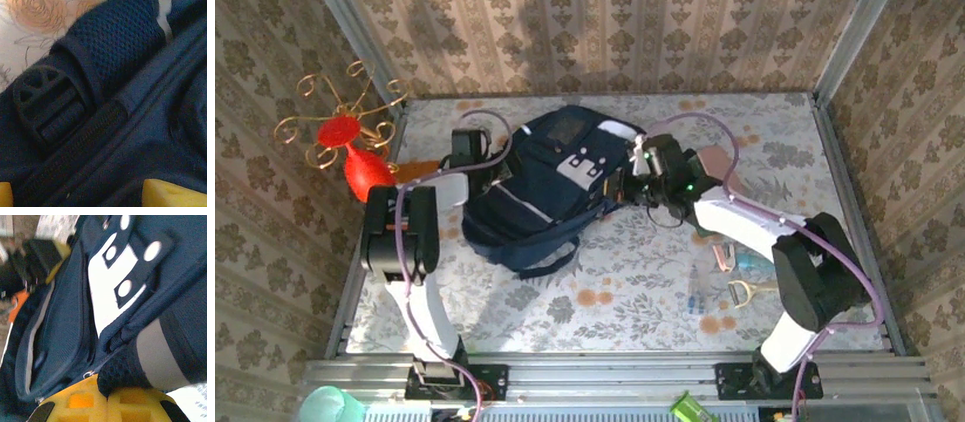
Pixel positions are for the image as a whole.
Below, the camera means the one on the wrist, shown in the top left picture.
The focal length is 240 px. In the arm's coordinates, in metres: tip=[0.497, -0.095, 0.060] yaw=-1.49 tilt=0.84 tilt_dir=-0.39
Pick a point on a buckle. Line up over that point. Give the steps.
Buckle: pixel (50, 108)
Spot straight below the gripper: (75, 192)
Offset right in the image ~ -0.008 m
Offset up in the image ~ 0.036 m
Image right, in the arm's axes = (cos(yaw), sin(yaw)) = (cos(-1.49), sin(-1.49)) = (0.081, -0.997)
Image up, in the arm's axes = (-sin(yaw), cos(yaw)) = (0.997, 0.081)
Move = offset right * image right + offset up * image up = -0.008 * (0.081, -0.997) + 0.036 * (0.997, 0.081) = (0.035, 0.011) m
Target = tip + move = (0.497, -0.095) + (0.035, 0.011) = (0.532, -0.084) m
Distance to move = sqrt(0.035**2 + 0.011**2) = 0.037 m
Lined up already (within 0.02 m)? 0.037 >= 0.02, so no
